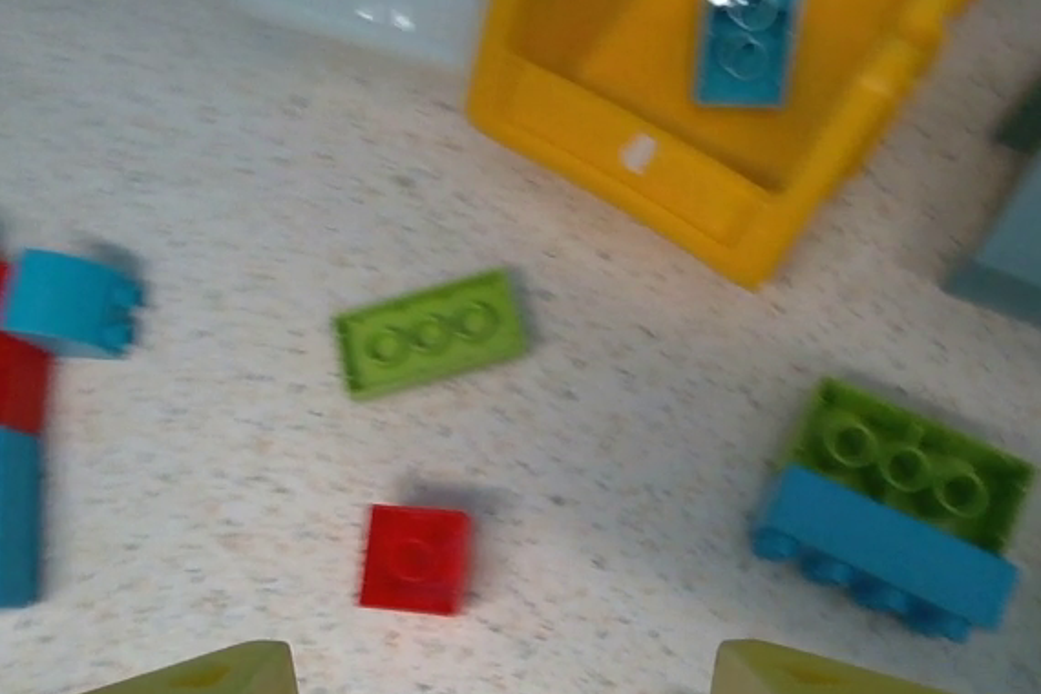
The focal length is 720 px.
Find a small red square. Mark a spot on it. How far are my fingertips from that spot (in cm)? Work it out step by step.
Where the fingertips would meet: pixel (502, 676), depth ≈ 9.3 cm
Small red square: pixel (417, 559), depth ≈ 22.0 cm
Forward = object depth − fingertip depth = 22.0 − 9.3 = 12.7 cm
Right of the fingertips ≈ -2.4 cm
Down from the fingertips ≈ 1.1 cm
Distance = √(forward² + right² + down²) = √(12.7² + (-2.4)² + 1.1²) = 13.0 cm
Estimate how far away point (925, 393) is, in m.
0.23
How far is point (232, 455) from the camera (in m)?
0.26
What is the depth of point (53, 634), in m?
0.25
